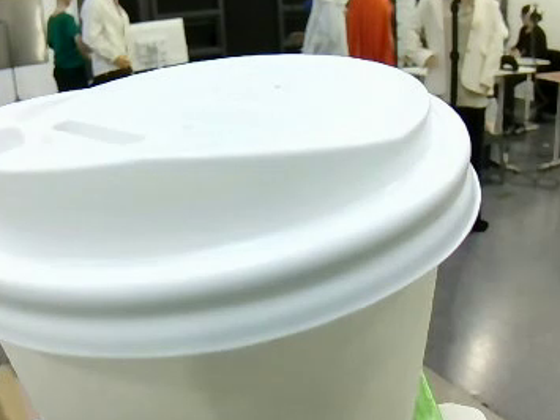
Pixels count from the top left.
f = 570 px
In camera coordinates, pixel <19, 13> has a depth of 549.8 centimeters.
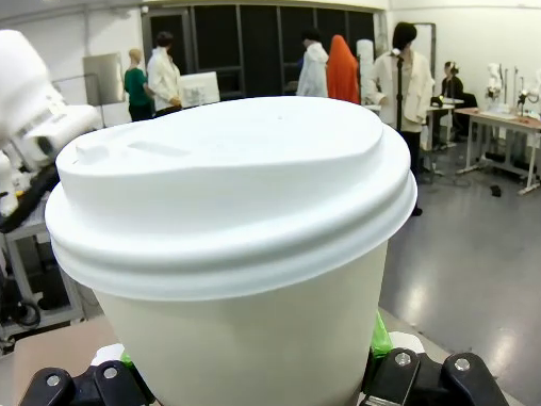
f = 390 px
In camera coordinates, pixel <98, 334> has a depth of 80.1 centimeters.
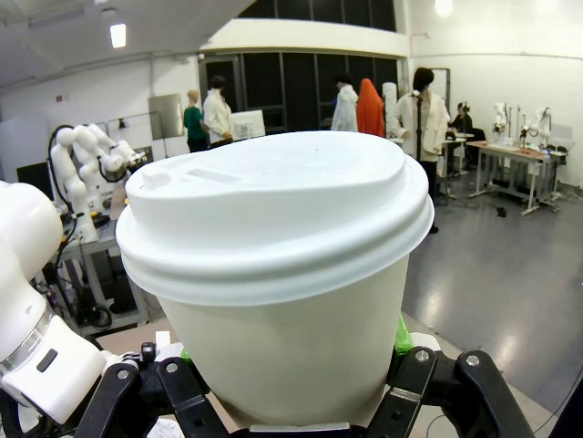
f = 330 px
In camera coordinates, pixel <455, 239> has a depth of 328.1 centimeters.
